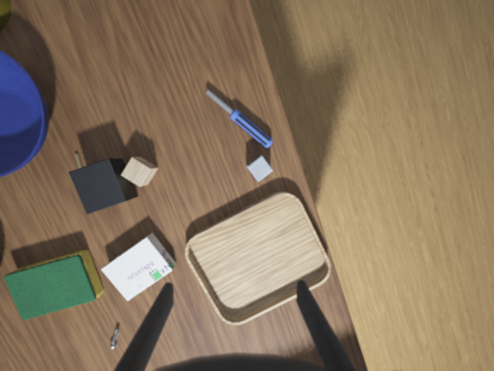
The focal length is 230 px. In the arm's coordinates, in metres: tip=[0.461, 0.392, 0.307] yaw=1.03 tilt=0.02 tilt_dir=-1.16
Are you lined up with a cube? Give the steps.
Cube: at (259, 168)
Going straight down, the gripper lands at: (237, 199)
Error right in the picture ≈ 0.032 m
Error up in the picture ≈ 0.050 m
Picture right, in the arm's axes = (cos(yaw), sin(yaw)) = (cos(1.03), sin(1.03)) = (0.515, 0.857)
Picture up, in the arm's axes = (-sin(yaw), cos(yaw)) = (-0.857, 0.515)
Move = error right * picture right + error up * picture up = 0.032 * (0.515, 0.857) + 0.050 * (-0.857, 0.515) = (-0.026, 0.053) m
New position = tip + move = (0.461, 0.392) + (-0.026, 0.053) = (0.435, 0.445) m
Distance to move = sqrt((-0.026)^2 + 0.053^2) = 0.059 m
Lined up (within 0.02 m)? 0.059 >= 0.02, so no
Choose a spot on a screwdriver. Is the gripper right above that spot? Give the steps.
Screwdriver: at (244, 122)
Going straight down, the gripper lands at: (237, 199)
Error right in the picture ≈ 0.010 m
Error up in the picture ≈ 0.114 m
Picture right, in the arm's axes = (cos(yaw), sin(yaw)) = (cos(1.03), sin(1.03)) = (0.515, 0.857)
Picture up, in the arm's axes = (-sin(yaw), cos(yaw)) = (-0.857, 0.515)
Move = error right * picture right + error up * picture up = 0.010 * (0.515, 0.857) + 0.114 * (-0.857, 0.515) = (-0.093, 0.067) m
New position = tip + move = (0.461, 0.392) + (-0.093, 0.067) = (0.368, 0.459) m
Distance to move = sqrt((-0.093)^2 + 0.067^2) = 0.115 m
Lined up (within 0.02 m)? 0.115 >= 0.02, so no
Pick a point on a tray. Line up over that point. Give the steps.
Tray: at (258, 258)
Going straight down, the gripper lands at: (237, 199)
Error right in the picture ≈ 0.033 m
Error up in the picture ≈ -0.094 m
Picture right, in the arm's axes = (cos(yaw), sin(yaw)) = (cos(1.03), sin(1.03)) = (0.515, 0.857)
Picture up, in the arm's axes = (-sin(yaw), cos(yaw)) = (-0.857, 0.515)
Move = error right * picture right + error up * picture up = 0.033 * (0.515, 0.857) + (-0.094) * (-0.857, 0.515) = (0.098, -0.020) m
New position = tip + move = (0.461, 0.392) + (0.098, -0.020) = (0.559, 0.372) m
Distance to move = sqrt(0.098^2 + (-0.020)^2) = 0.100 m
Lined up before the move (within 0.02 m)? 0.100 >= 0.02, so no
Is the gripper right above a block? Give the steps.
Block: at (103, 185)
Going straight down, the gripper lands at: (237, 199)
Error right in the picture ≈ -0.179 m
Error up in the picture ≈ 0.028 m
Picture right, in the arm's axes = (cos(yaw), sin(yaw)) = (cos(1.03), sin(1.03)) = (0.515, 0.857)
Picture up, in the arm's axes = (-sin(yaw), cos(yaw)) = (-0.857, 0.515)
Move = error right * picture right + error up * picture up = -0.179 * (0.515, 0.857) + 0.028 * (-0.857, 0.515) = (-0.116, -0.139) m
New position = tip + move = (0.461, 0.392) + (-0.116, -0.139) = (0.345, 0.253) m
Distance to move = sqrt((-0.116)^2 + (-0.139)^2) = 0.181 m
Lined up (within 0.02 m)? 0.181 >= 0.02, so no
